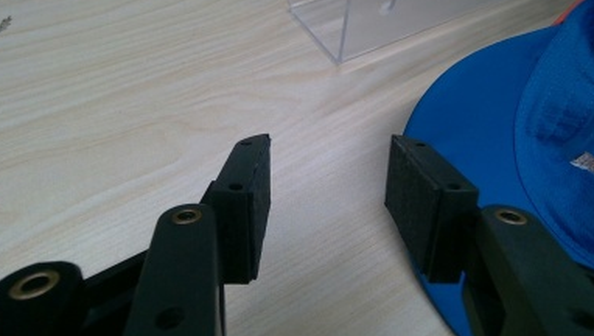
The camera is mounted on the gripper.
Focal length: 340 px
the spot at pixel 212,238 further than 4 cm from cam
Yes
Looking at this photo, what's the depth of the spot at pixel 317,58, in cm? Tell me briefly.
The z-distance from the camera to the spot at pixel 317,58 is 21.0 cm.
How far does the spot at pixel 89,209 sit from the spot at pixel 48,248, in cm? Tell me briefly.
From the spot at pixel 48,248 to the spot at pixel 89,209 it is 2.1 cm.
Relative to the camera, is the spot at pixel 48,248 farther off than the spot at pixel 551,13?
No
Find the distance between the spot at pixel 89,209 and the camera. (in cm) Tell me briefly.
The distance from the camera to the spot at pixel 89,209 is 15.6 cm.
